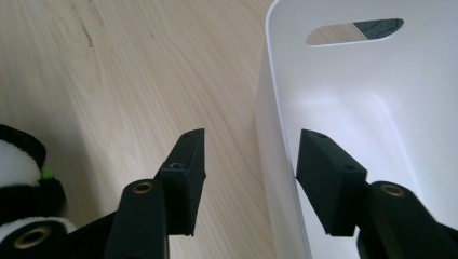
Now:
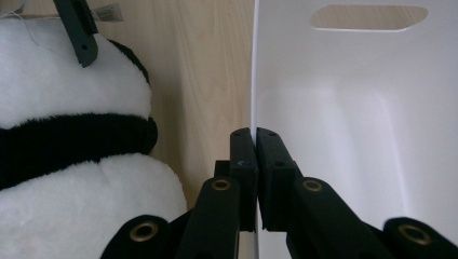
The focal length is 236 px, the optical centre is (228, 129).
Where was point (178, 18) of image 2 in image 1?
[67, 78]
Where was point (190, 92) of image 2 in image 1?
[91, 141]
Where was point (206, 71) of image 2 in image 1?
[102, 117]
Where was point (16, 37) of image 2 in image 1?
out of view
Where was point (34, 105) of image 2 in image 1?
out of view
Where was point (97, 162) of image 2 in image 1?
out of view
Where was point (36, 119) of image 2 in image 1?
out of view
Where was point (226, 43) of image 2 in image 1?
[115, 86]
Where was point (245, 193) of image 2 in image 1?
on the gripper
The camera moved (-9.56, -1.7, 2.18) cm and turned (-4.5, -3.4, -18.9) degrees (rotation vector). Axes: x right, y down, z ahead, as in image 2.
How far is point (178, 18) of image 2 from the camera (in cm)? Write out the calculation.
Match in image 1: (67, 78)
Lens distortion: small
Corrected for the turn = (67, 78) rotated by (4.5, 3.4, 18.9) degrees = (110, 13)
Disparity in x = 110 - 178 = -68 px
Pixels from centre = 110 - 228 = -118 px
Depth = (focal length × move right - pixels from centre × move ahead) / disparity = (236 × (-9.56) - (-118) × 2.18) / (-68) = (-2256.16 - (-257.24)) / (-68) = -1998.92 / (-68) = 29.4 cm
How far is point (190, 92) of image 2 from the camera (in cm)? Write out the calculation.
Match in image 1: (91, 141)
Lens distortion: small
Corrected for the turn = (91, 141) rotated by (4.5, 3.4, 18.9) degrees = (114, 81)
Disparity in x = 114 - 190 = -76 px
Pixels from centre = 114 - 228 = -114 px
Depth = (focal length × move right - pixels from centre × move ahead) / disparity = (236 × (-9.56) - (-114) × 2.18) / (-76) = (-2256.16 - (-248.52)) / (-76) = -2007.64 / (-76) = 26.4 cm
